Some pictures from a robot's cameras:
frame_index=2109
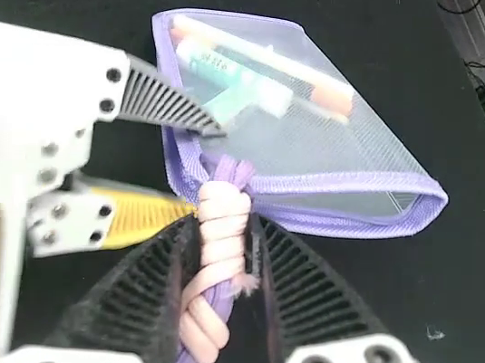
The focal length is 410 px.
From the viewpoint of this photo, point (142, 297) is 9.5 cm away.
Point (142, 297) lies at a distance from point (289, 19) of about 30.8 cm.
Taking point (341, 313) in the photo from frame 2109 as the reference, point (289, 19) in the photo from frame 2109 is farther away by 25.8 cm.
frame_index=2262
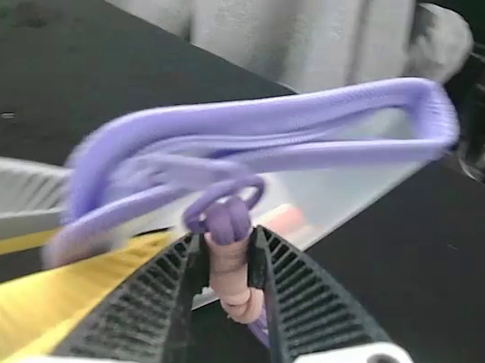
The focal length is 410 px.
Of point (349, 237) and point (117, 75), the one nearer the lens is point (349, 237).
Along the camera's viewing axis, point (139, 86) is 42.1 cm out.
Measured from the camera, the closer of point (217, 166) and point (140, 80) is point (217, 166).
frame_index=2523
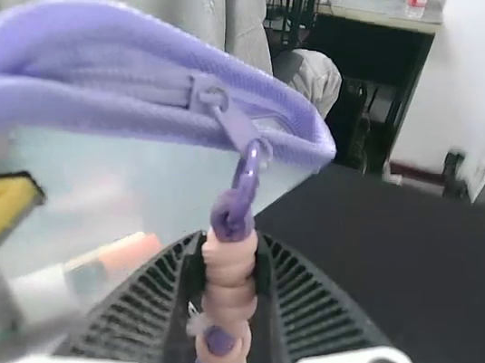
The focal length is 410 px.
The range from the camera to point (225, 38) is 64.2 cm.
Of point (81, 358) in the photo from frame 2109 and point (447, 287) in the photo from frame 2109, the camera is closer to point (81, 358) in the photo from frame 2109.
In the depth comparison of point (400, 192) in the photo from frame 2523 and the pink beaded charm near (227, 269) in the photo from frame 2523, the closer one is the pink beaded charm near (227, 269) in the photo from frame 2523.
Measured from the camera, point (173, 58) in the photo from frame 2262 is 46.0 cm away.
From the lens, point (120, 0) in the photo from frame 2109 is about 30.4 cm away.
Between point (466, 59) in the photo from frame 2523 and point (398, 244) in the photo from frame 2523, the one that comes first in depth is point (398, 244) in the photo from frame 2523.
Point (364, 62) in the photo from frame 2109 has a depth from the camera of 37.3 cm.
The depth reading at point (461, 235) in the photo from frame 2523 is 38.9 cm.
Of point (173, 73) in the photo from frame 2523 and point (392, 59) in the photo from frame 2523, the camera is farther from point (392, 59) in the photo from frame 2523.
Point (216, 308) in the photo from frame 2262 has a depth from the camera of 28.7 cm.
